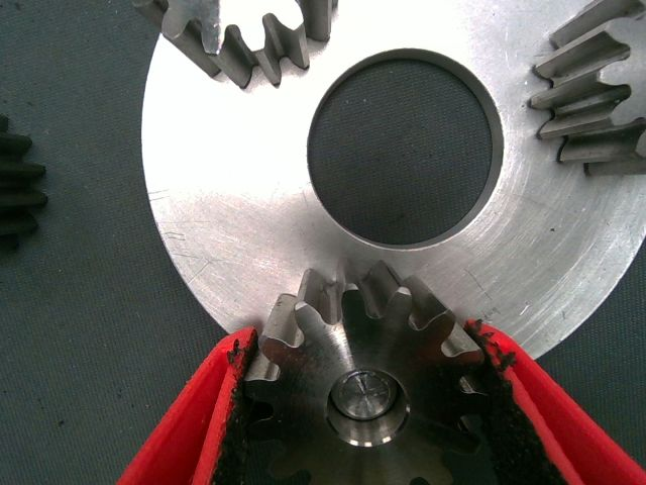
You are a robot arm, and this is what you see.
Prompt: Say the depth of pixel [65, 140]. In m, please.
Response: From the viewpoint of this photo, pixel [65, 140] is 0.105 m away.

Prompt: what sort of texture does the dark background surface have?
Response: fine, woven-looking texture

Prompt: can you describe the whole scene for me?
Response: a flat silver ring-shaped plate lies on a dark surface, with toothed metal gears near its upper left and right sides. in front, red gripper fingers with worn black pads hold a shiny gear that has a hole in its center. part of another dark toothed piece shows at the left edge.

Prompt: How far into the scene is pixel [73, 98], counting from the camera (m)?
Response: Pixel [73, 98] appears at a camera distance of 0.104 m.

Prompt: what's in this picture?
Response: a red gripper is holding a metal gear over a round silver plate with a hole in the middle, with more gears around it.

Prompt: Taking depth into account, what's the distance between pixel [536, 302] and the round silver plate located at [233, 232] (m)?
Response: The actual distance between pixel [536, 302] and the round silver plate located at [233, 232] is close to 0.084 m.

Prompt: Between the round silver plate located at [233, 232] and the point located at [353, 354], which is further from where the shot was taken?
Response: Of the point located at [353, 354] and the round silver plate located at [233, 232], the one sitting further away is the round silver plate.

